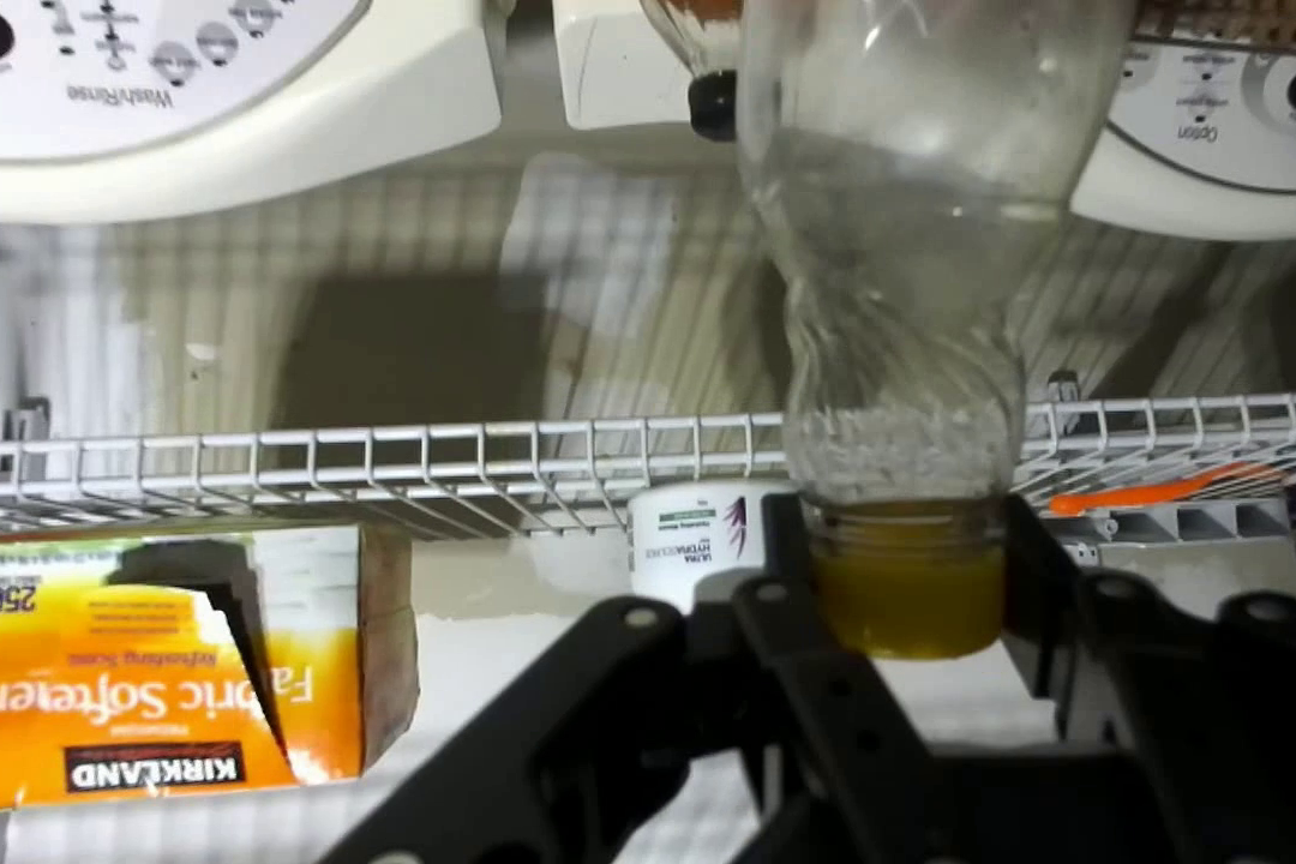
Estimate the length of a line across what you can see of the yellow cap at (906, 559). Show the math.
True size ≈ 2.7 cm
Endpoints: (905, 502), (909, 659)
Apparent size = √((909 − 905)² + (659 − 502)²) = 157 px
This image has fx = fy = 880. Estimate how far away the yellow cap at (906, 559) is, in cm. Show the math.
Distance = focal length × true size / apparent size = 880 × 2.7 / 157 = 15.1 cm
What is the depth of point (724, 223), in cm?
73.6
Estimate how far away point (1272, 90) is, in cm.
51.1
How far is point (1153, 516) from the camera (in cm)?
68.5
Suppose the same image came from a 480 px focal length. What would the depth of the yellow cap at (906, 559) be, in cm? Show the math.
Distance = focal length × true size / apparent size = 480 × 2.7 / 157 = 8.3 cm
